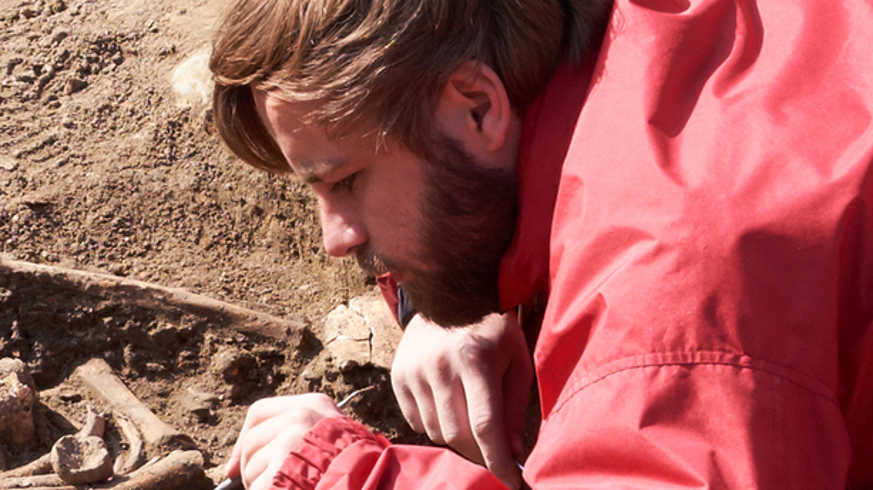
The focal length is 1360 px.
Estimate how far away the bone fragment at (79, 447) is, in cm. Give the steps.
Endpoints: (90, 408), (90, 483)
Real span ≈ 17.0 cm
Span in pixels = 483 - 408 = 75 px
Distance from the camera = focal length × real span / span in pixels = 1360 × 17.0 / 75 = 308.3 cm
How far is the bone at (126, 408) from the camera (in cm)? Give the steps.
Endpoints: (79, 366), (170, 449)
Real span ≈ 31.5 cm
Span in pixels = √((170 - 79)² + (449 - 366)²) = 123 px
Distance from the camera = focal length × real span / span in pixels = 1360 × 31.5 / 123 = 348.3 cm
